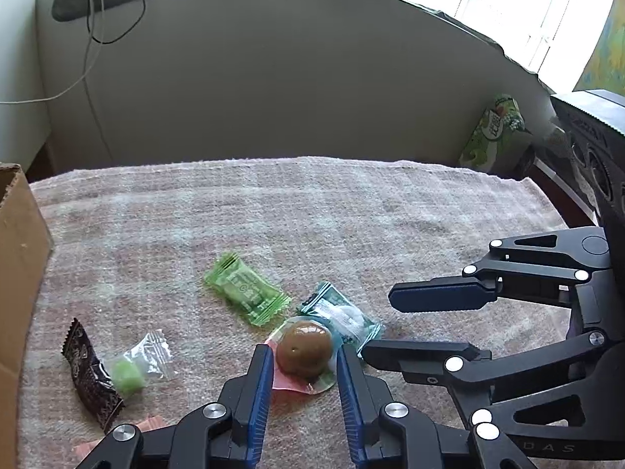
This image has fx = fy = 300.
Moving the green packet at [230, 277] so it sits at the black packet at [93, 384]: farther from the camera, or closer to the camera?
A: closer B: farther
A
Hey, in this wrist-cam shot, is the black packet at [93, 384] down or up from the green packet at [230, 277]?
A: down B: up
A
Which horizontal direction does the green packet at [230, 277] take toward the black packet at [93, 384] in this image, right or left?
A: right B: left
B
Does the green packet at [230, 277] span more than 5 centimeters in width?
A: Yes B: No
B
